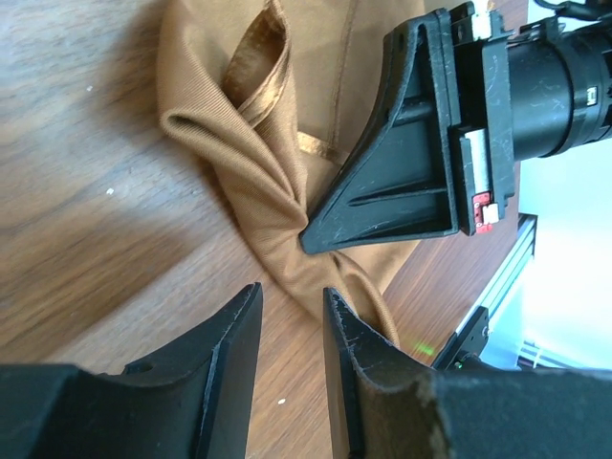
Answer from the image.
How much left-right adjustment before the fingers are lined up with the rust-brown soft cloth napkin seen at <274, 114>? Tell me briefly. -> Roughly 0.7 centimetres to the left.
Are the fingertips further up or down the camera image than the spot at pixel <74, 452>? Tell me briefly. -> The fingertips are further up in the camera image.
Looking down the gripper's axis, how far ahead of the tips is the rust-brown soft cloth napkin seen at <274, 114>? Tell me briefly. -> Still 6.1 centimetres.
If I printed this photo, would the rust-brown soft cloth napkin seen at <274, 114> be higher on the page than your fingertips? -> Yes.
